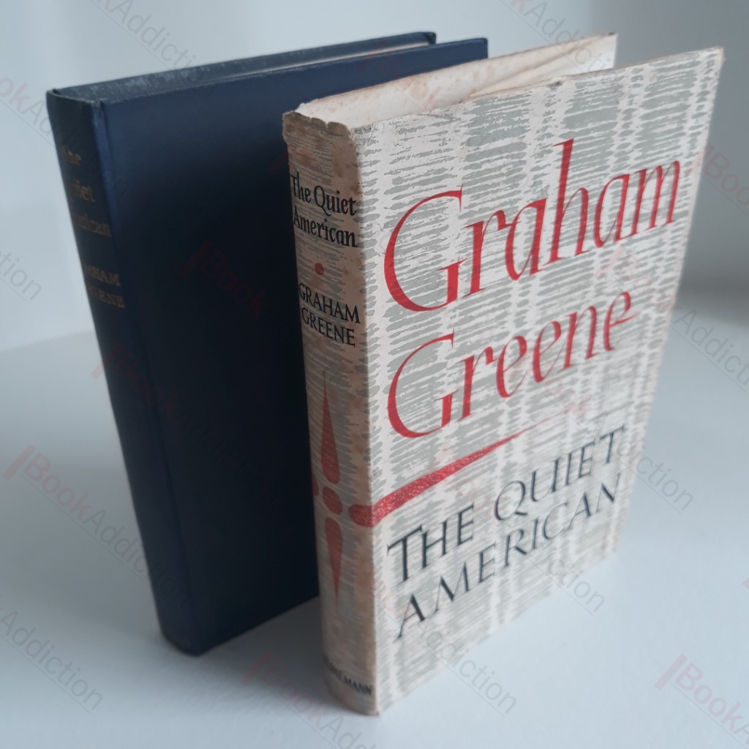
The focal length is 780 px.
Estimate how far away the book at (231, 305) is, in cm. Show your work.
Endpoints: (266, 54), (266, 621)
Real size ~ 19.5 cm
Apparent size = 621 - 54 = 567 px
Depth = focal length * real size / apparent size = 780 * 19.5 / 567 = 26.8 cm
